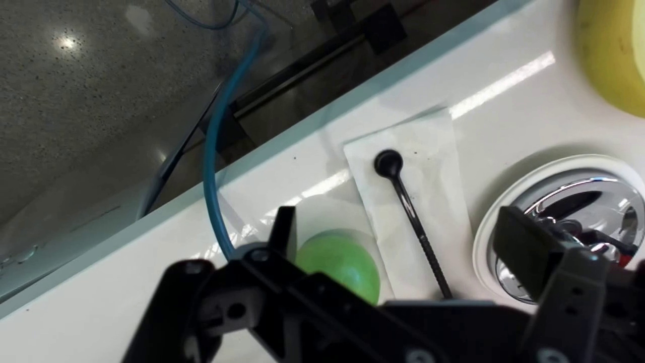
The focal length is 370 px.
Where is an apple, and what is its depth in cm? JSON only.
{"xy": [347, 266], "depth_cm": 26.0}
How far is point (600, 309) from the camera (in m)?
0.086
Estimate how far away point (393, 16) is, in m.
0.336
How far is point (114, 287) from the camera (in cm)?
30.4
